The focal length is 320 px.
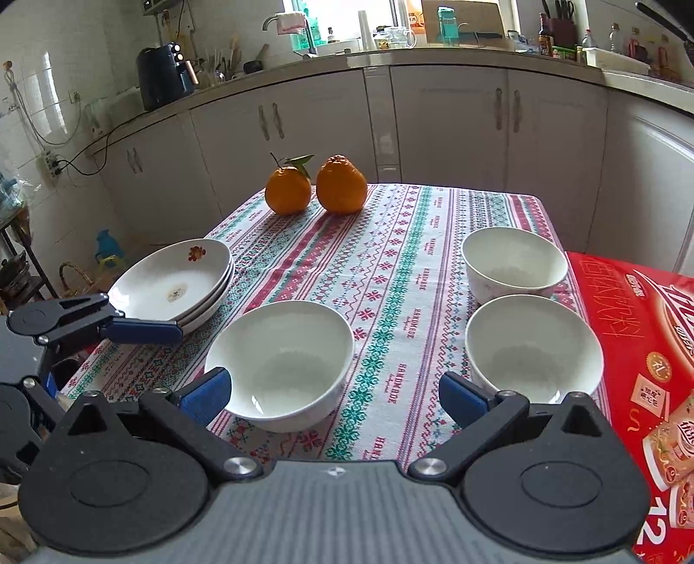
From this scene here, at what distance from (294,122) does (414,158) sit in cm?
45.5

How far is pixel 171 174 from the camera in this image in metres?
1.343

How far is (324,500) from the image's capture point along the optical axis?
46mm

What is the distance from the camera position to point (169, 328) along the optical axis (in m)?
0.199

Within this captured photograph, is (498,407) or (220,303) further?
(220,303)

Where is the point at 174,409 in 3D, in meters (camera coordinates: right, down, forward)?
(-0.045, 0.031, 0.078)

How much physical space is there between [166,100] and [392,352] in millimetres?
1495

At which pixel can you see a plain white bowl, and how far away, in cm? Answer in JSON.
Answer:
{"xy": [280, 365], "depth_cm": 26.1}

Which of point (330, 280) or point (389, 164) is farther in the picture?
point (389, 164)

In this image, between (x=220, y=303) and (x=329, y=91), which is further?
(x=329, y=91)

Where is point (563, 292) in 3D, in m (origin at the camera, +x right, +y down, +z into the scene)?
(0.257, -0.006, 0.300)

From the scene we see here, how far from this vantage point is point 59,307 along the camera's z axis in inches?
6.42

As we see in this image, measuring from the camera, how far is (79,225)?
1366 millimetres

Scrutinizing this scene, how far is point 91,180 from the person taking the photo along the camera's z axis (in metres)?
1.386

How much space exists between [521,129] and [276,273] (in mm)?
964

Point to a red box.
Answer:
(642, 347)

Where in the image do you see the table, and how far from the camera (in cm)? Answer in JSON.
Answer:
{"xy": [391, 269], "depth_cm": 37.7}

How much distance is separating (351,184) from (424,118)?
681 mm

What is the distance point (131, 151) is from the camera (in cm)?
130.2

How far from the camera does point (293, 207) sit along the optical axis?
20.59 inches
